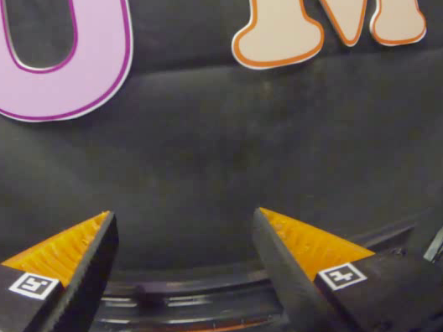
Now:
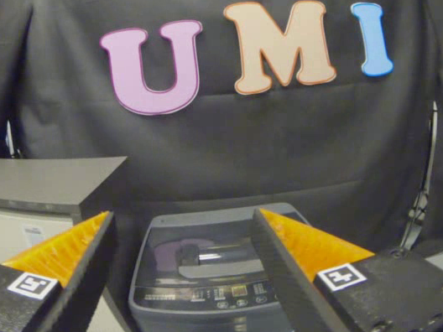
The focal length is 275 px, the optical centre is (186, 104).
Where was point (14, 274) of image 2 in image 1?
on the gripper
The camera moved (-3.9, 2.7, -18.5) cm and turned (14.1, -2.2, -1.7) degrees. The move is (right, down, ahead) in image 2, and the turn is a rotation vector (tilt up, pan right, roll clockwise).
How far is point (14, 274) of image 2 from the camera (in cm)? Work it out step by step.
In image 1: it moves with the camera, so can't triangulate
Estimated depth ≈ 6.1 cm
